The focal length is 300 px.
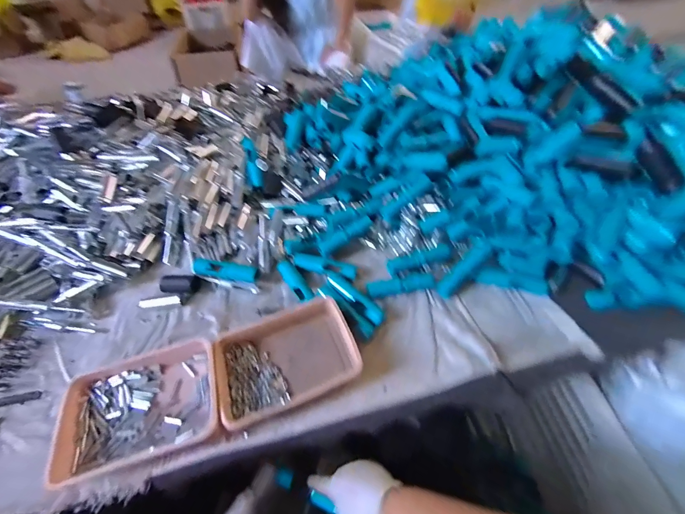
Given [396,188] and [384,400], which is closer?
[384,400]

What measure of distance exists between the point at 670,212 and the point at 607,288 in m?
0.155

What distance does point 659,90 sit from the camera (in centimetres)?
56.0

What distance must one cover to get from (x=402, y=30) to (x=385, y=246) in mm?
1501

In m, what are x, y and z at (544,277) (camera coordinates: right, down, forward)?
(0.371, 0.038, 0.546)

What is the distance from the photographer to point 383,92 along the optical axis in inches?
29.40

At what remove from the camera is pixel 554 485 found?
2.644 ft

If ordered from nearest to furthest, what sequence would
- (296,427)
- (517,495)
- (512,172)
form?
(296,427) → (512,172) → (517,495)

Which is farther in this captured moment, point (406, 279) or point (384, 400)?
point (406, 279)

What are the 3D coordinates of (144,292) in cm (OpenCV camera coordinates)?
(-36.7, 6.6, 55.3)

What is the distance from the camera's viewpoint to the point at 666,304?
486mm

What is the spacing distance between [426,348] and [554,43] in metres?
0.688

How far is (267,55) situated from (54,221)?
1.476 metres

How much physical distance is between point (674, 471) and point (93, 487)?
1.263 metres

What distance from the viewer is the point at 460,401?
45.1cm

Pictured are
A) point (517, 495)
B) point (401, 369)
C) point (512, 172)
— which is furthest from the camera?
point (517, 495)

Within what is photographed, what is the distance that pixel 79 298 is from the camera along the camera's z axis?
532 mm

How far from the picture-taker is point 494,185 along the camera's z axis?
1.943 feet

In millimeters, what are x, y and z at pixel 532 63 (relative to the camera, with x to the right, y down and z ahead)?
(406, -412, 636)

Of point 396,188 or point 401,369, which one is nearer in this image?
point 401,369

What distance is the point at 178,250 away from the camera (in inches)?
24.41

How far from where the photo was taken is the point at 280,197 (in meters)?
0.682

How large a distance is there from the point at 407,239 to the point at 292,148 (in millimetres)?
352
